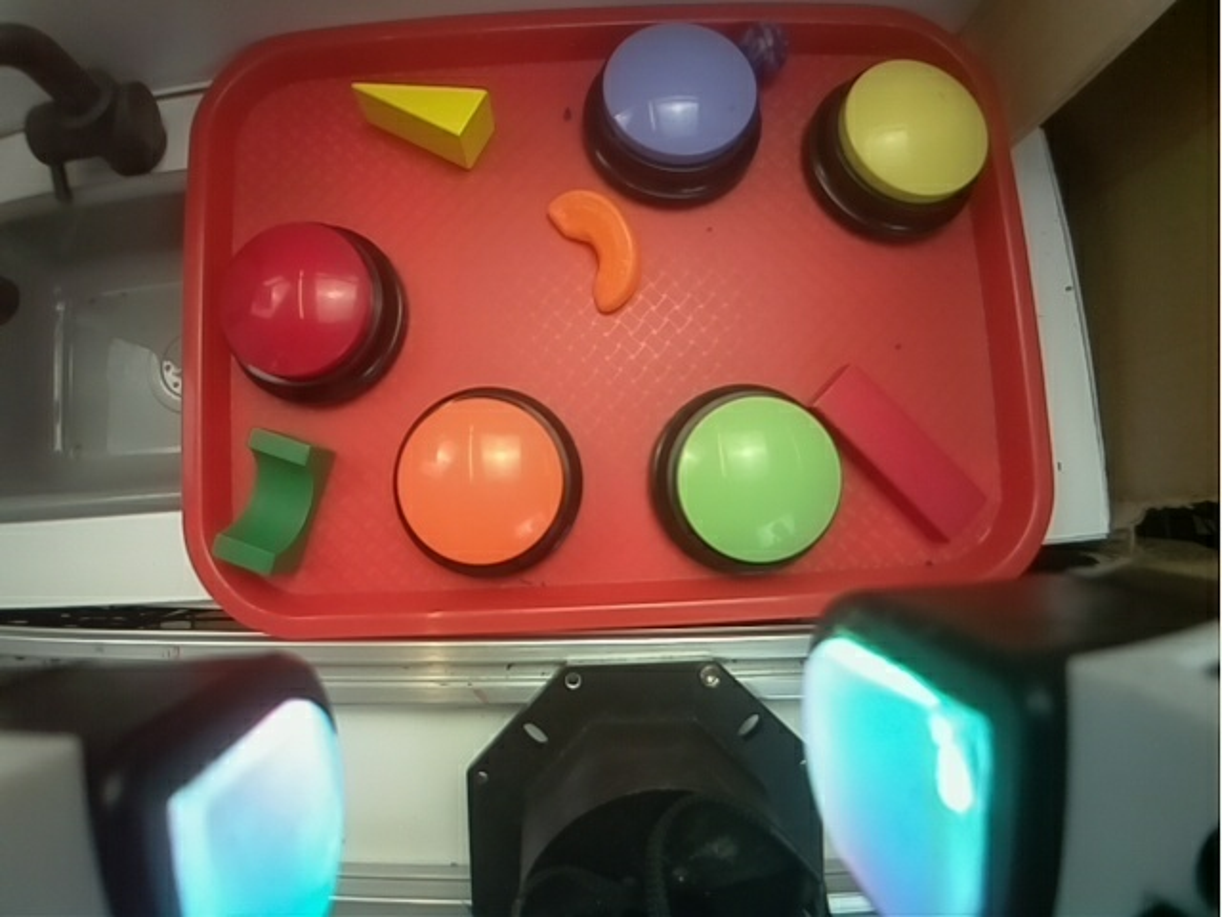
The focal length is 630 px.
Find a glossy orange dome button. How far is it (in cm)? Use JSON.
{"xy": [485, 478], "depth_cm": 26.5}
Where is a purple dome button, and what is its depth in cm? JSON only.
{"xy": [674, 100], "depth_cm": 27.9}
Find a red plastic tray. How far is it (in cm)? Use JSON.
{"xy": [991, 287], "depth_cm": 30.4}
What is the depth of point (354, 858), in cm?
28.1
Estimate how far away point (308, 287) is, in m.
0.28
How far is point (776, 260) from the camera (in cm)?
30.7
